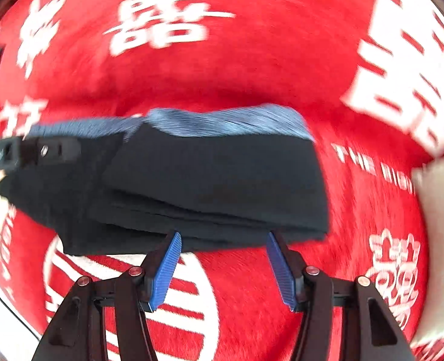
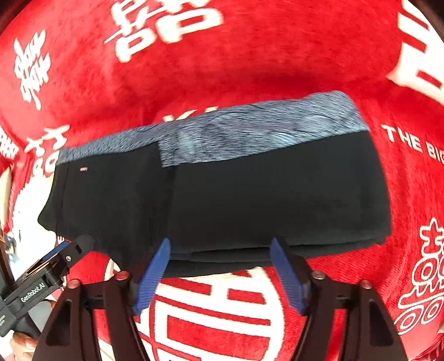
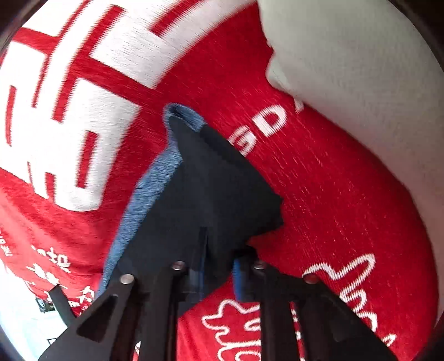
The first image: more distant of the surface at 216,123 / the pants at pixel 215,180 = surface at 216,123
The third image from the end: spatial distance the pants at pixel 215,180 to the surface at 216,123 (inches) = 3.1
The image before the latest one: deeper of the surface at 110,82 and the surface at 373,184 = surface at 110,82
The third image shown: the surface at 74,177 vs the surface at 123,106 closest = surface at 123,106
